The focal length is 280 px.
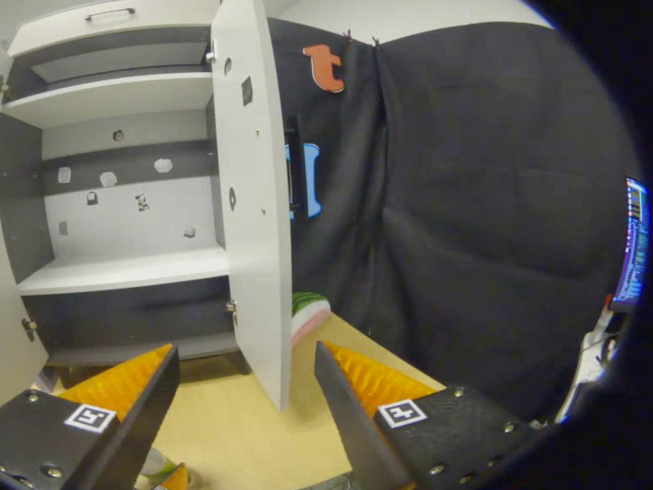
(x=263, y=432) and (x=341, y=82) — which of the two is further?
(x=341, y=82)

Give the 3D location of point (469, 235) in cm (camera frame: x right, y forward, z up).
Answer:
(56.9, 95.8, 3.4)

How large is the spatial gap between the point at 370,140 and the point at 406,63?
0.485 meters

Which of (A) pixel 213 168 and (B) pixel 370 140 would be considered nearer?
(A) pixel 213 168

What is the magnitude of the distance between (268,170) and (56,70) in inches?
28.66

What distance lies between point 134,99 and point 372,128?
93.1 centimetres

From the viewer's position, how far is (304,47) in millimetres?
824

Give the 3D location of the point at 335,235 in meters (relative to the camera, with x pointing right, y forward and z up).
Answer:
(0.038, 1.110, 0.042)

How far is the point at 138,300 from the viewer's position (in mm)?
642

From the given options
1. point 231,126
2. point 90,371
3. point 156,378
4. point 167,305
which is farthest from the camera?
point 167,305

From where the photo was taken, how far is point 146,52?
1.332 feet

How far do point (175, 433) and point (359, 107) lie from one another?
54.74 inches

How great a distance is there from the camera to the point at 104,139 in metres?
0.484

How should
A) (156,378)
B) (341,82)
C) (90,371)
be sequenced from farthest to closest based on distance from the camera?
(341,82), (90,371), (156,378)

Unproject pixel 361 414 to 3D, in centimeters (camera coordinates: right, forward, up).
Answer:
(1.9, 8.4, -7.1)

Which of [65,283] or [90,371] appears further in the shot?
[90,371]

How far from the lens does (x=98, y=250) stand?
550mm

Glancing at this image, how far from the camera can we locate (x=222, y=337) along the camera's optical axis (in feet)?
2.131

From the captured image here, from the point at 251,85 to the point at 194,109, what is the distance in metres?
0.486

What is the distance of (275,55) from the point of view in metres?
0.765

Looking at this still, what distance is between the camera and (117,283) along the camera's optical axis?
1.349 ft

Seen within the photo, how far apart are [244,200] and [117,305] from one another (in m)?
0.613

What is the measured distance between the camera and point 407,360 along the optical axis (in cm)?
123.8
